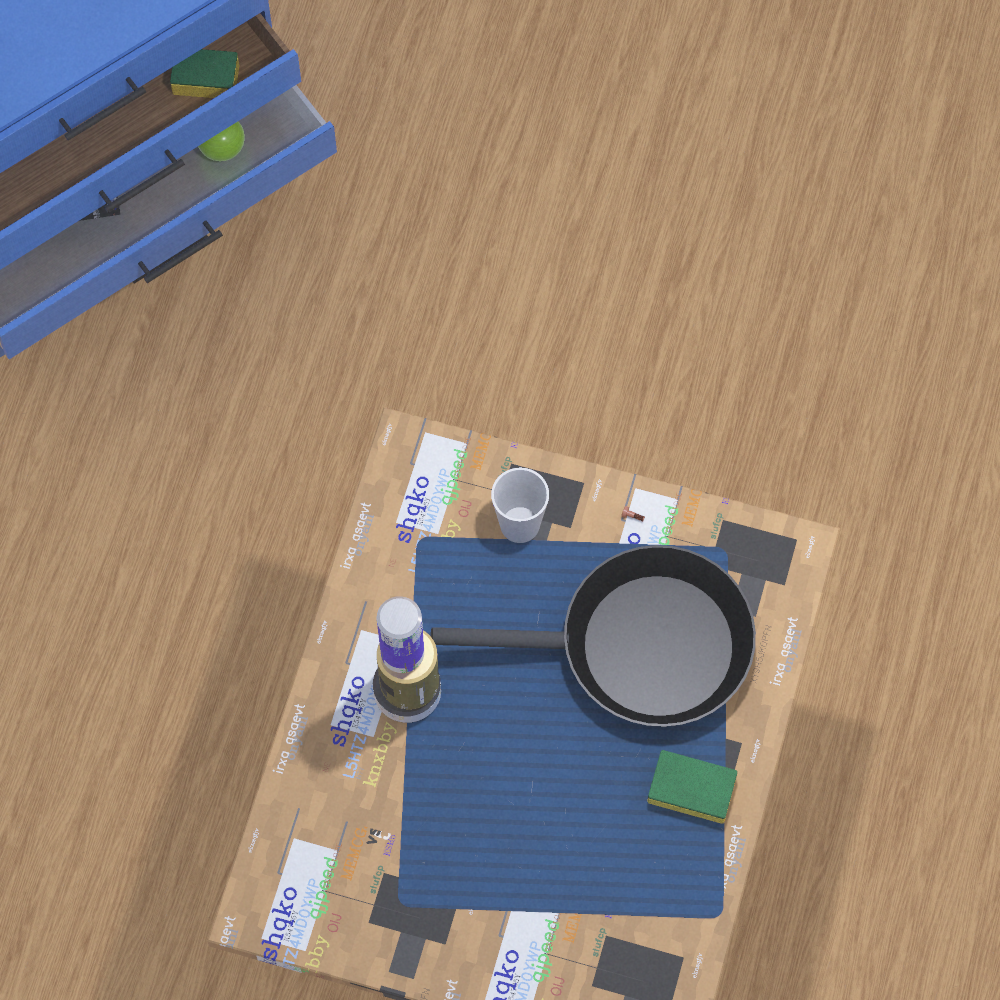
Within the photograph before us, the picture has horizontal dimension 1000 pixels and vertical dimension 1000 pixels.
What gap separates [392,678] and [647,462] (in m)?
1.212

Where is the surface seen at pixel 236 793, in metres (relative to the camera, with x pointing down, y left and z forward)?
(0.444, 0.399, 4.632)

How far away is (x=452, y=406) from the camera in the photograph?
4867mm

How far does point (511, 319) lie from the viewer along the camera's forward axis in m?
4.923

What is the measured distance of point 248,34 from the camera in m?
4.772

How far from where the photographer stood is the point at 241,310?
4.930 meters

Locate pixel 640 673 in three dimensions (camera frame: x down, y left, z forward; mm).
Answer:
(218, -177, 3854)

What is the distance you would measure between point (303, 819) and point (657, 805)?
1.439 feet

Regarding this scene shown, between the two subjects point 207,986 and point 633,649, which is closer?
point 633,649

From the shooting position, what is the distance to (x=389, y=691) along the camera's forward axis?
3.759 meters

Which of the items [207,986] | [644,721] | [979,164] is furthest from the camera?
[979,164]

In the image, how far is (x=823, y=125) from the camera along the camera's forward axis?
505.2 cm

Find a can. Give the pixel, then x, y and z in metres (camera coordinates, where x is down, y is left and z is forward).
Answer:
[400,634], at (0.157, 0.116, 3.584)

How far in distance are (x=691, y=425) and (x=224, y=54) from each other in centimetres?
93.3

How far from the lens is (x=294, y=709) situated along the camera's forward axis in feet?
12.608

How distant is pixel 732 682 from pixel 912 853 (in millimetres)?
890

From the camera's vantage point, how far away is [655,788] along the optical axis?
3.774 meters

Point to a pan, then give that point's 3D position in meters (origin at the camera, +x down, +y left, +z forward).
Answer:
[647,635], at (0.171, -0.187, 3.873)

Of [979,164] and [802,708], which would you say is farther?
[979,164]
